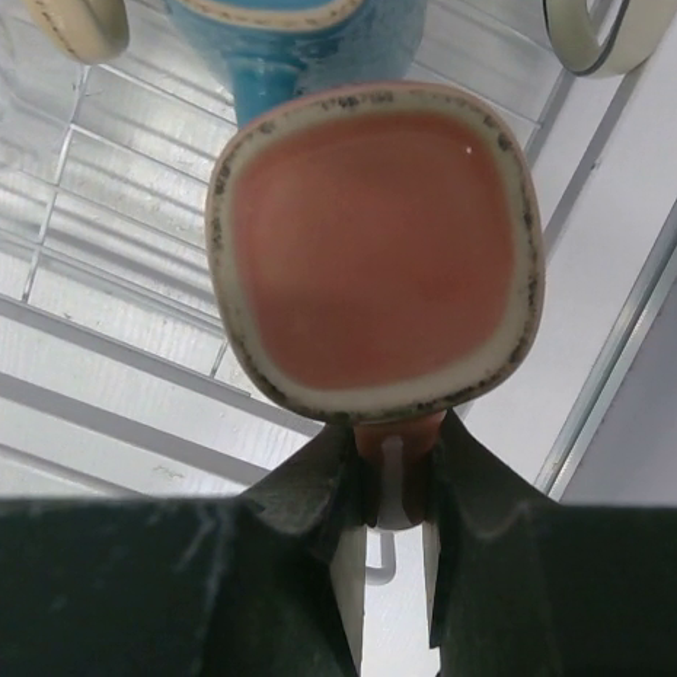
(1) Quick check: width of the salmon mug seen at (x=373, y=214) in mm?
Solution: 53 millimeters
(2) What's the distance to the salmon mug seen at (x=373, y=214) from the camera position in mm?
Solution: 89 millimeters
(3) Can you tell how far the blue mug seen at (x=278, y=40) is from the camera in mm?
Solution: 124 millimeters
(4) Checking: how far is the blue mug seen at (x=278, y=40) from the salmon mug seen at (x=373, y=214) in mm?
Solution: 62 millimeters
